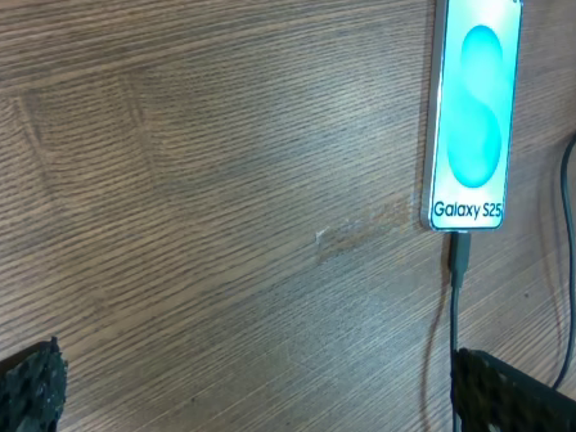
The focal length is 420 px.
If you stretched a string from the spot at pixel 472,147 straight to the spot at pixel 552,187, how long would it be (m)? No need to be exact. Somewhere around 0.11 m.
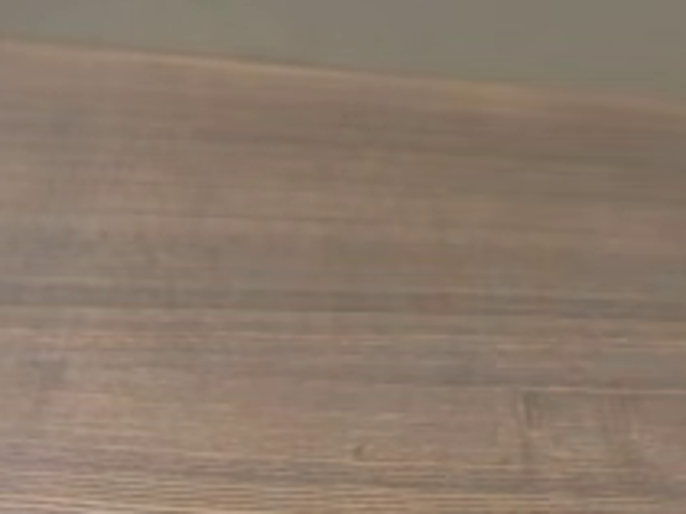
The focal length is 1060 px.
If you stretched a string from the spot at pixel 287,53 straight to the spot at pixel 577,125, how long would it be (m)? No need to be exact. Somewhere around 0.17 m.
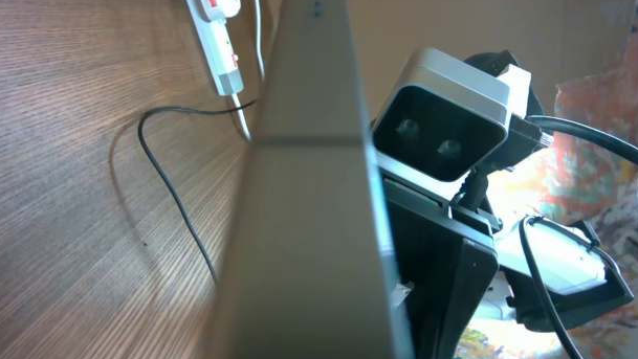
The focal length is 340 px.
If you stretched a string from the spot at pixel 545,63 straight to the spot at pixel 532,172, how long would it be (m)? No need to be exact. Somewhere around 2.06 m.
